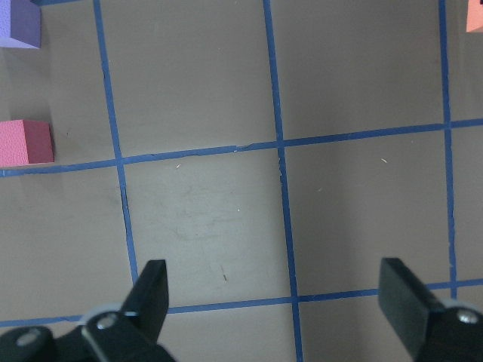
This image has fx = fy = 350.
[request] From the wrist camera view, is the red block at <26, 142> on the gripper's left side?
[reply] Yes
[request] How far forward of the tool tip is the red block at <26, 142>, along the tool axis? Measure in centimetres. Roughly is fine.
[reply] 31 centimetres
